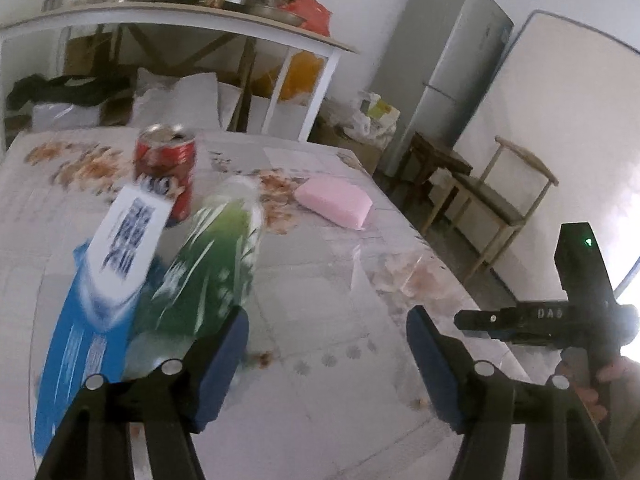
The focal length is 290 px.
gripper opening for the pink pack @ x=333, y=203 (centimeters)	9.5
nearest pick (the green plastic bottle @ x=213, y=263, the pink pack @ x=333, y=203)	green plastic bottle
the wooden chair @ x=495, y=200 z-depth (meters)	1.175
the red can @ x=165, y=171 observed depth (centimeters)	22.0
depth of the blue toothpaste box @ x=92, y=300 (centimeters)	12.0
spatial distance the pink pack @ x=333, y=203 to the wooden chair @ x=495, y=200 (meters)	1.152
